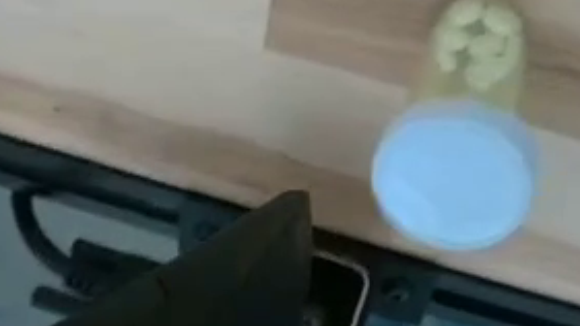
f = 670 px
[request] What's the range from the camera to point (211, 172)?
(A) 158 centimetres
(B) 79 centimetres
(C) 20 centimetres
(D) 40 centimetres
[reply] C
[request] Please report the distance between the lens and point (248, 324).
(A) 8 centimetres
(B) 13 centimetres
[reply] A
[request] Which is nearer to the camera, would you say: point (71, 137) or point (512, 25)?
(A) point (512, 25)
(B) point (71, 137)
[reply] A
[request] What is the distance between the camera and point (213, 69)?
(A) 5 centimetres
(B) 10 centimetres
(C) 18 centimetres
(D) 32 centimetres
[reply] C
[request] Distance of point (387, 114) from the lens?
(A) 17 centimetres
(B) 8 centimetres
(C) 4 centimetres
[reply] A
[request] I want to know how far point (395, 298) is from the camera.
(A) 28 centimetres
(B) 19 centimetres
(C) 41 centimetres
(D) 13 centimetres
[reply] B
